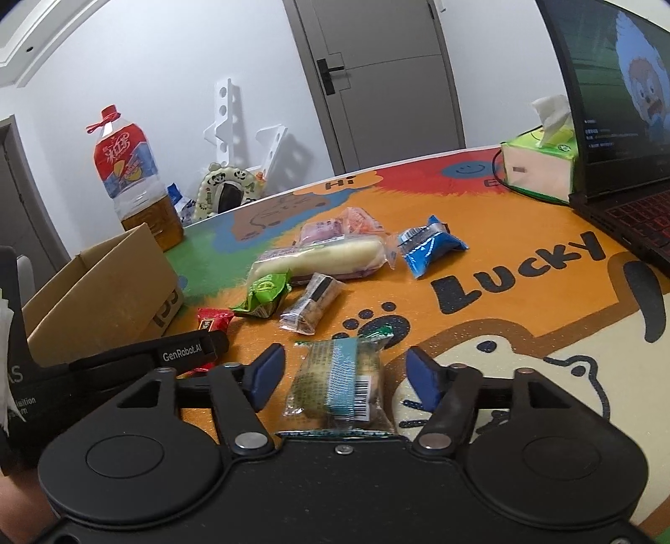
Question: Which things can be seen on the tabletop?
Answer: There are several wrapped snacks, an open cardboard box, a bottle with a red cap, a tissue box and a laptop on a colourful cartoon-print surface.

Question: Estimate the real-world distance between the long pale bread roll seen at (322,259) and the green packet seen at (266,295). Tell me briefly.
Answer: Roughly 5.6 centimetres.

Question: Compare the blue packet seen at (427,245) with the spot at pixel (400,164): which one is closer to the camera? Answer in a sentence.
Answer: It looks like the blue packet seen at (427,245) is nearer.

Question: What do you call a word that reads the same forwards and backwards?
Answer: A word that reads the same in both directions is called a palindrome.

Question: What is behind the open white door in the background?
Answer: The door is grey and closed.

Question: How far is the long pale bread roll seen at (322,259) from where the picture was taken? Tell me briefly.
Answer: About 26.0 centimetres from the camera.

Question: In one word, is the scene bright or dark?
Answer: Bright

